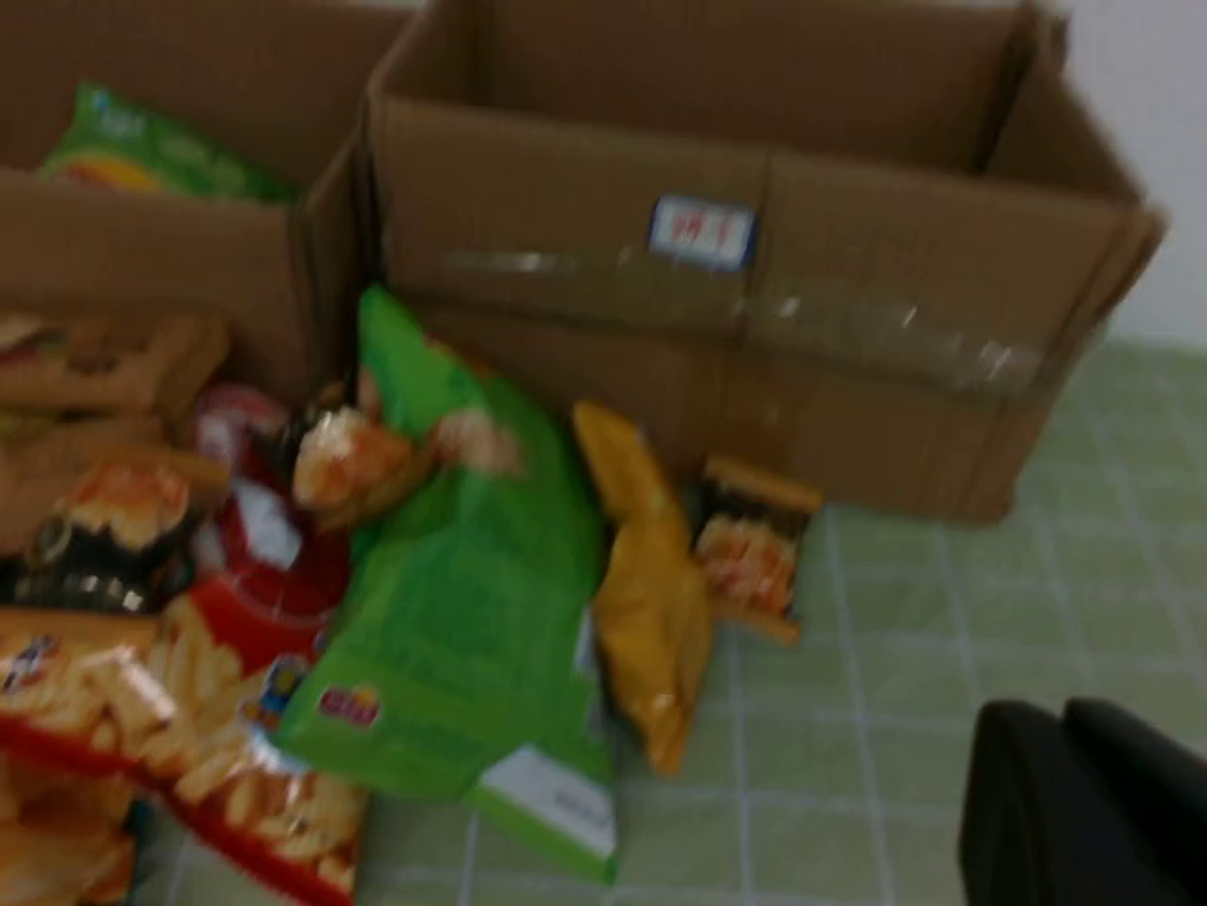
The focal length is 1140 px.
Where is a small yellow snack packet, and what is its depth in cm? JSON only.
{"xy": [651, 614], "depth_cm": 41.3}
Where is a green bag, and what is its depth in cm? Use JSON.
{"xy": [449, 687], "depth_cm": 35.8}
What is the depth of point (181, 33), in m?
0.594
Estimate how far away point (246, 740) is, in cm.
37.5
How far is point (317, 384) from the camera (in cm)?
47.9
